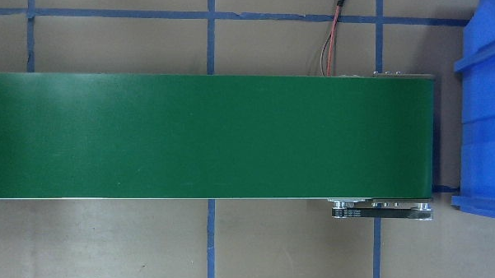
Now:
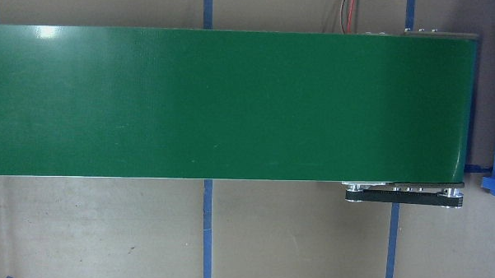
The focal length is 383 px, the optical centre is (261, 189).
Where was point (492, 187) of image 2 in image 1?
[460, 204]
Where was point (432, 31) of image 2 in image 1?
[396, 73]
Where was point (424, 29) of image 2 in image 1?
[389, 71]
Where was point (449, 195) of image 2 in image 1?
[421, 208]
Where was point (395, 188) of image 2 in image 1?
[375, 204]
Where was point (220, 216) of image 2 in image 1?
[222, 235]
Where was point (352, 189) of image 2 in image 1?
[338, 207]
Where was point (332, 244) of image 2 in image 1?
[323, 259]
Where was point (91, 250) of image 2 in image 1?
[106, 269]
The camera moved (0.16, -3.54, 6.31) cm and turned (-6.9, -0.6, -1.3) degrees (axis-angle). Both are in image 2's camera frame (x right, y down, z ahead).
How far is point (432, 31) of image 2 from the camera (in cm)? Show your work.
In image 1: (396, 73)
Lens distortion: small
With the camera's turn undone = (396, 73) rotated by (6.9, 0.6, 1.3) degrees = (410, 23)
Parallax in x = 410 - 432 = -22 px
Pixels from centre = 410 - 261 = 149 px
Depth = (focal length * move right - pixels from centre * move ahead) / parallax = (383 * 0.16 - 149 * 6.31) / (-22) = (61.28 - 940.19) / (-22) = -878.91 / (-22) = 40.0 cm
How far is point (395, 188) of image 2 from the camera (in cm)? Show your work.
In image 1: (375, 204)
Lens distortion: small
With the camera's turn undone = (375, 204) rotated by (6.9, 0.6, 1.3) degrees = (380, 160)
Parallax in y = 160 - 188 = -28 px
Pixels from centre = 160 - 189 = -29 px
Depth = (focal length * move down - pixels from centre * move ahead) / parallax = (383 * (-3.54) - (-29) * 6.31) / (-28) = (-1355.82 - (-182.99)) / (-28) = -1172.83 / (-28) = 41.9 cm
